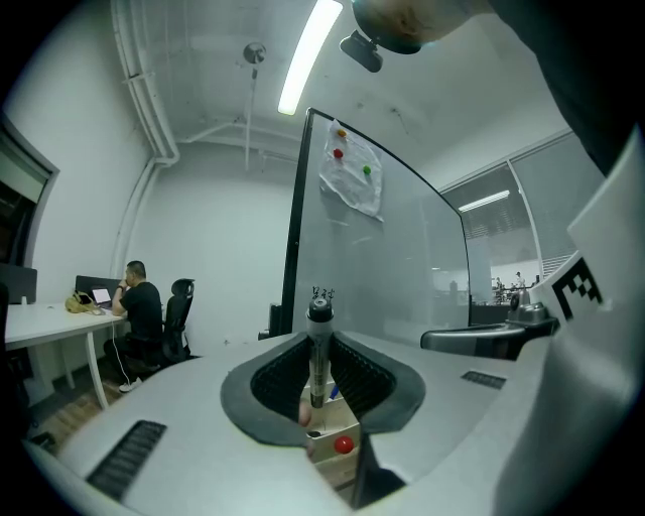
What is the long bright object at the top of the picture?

It is a ceiling light.

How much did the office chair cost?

I can't tell the chair's price from the photo.

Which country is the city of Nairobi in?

Kenya

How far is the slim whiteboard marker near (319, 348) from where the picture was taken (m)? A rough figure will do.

Estimated at 0.1 m.

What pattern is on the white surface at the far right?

Black and white blocky squares

